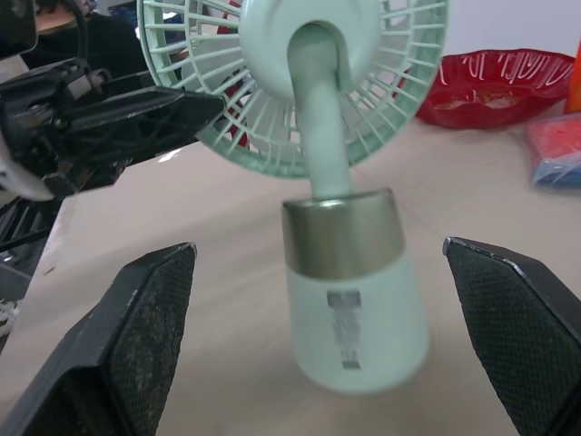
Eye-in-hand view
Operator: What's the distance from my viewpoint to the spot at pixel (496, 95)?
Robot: Its depth is about 53.5 cm.
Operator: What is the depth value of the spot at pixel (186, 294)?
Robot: It's about 9.0 cm away.
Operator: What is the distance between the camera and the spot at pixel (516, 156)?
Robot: 39.4 cm or so.
